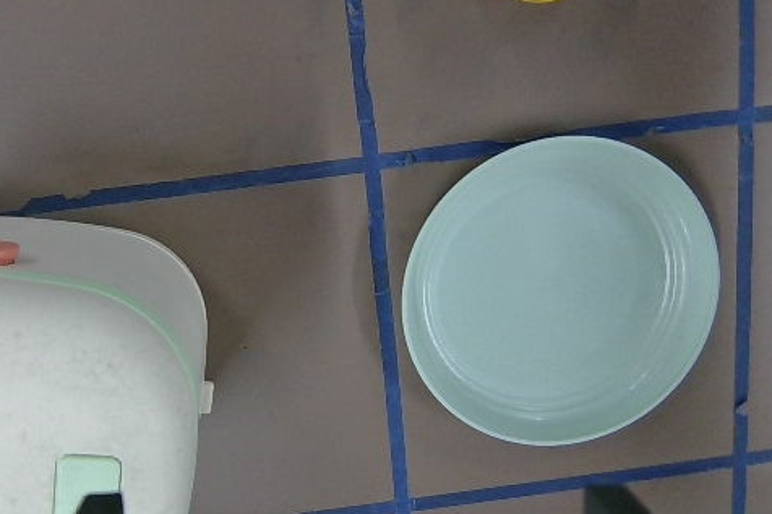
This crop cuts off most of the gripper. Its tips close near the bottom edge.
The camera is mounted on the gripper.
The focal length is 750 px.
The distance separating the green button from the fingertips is 17.6cm.
